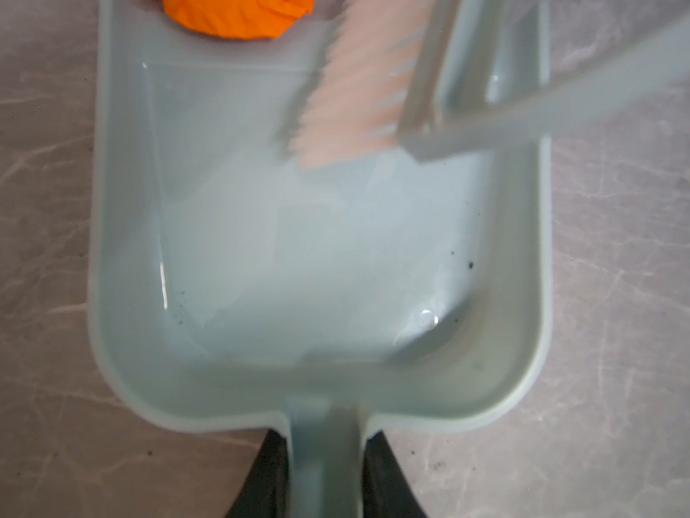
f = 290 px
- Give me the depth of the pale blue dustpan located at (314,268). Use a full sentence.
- The image puts the pale blue dustpan located at (314,268) at a depth of 3.7 inches.
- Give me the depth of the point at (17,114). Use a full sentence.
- The image puts the point at (17,114) at a depth of 3.4 inches.
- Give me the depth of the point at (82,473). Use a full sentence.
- The image puts the point at (82,473) at a depth of 3.6 inches.
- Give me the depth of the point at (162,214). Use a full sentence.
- The image puts the point at (162,214) at a depth of 3.5 inches.
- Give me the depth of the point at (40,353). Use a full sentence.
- The image puts the point at (40,353) at a depth of 3.5 inches.
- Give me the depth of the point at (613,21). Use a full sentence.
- The image puts the point at (613,21) at a depth of 4.3 inches.
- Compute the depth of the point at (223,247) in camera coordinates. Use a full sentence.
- The camera sees the point at (223,247) at a depth of 3.6 inches.
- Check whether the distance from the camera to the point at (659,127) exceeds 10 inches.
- No
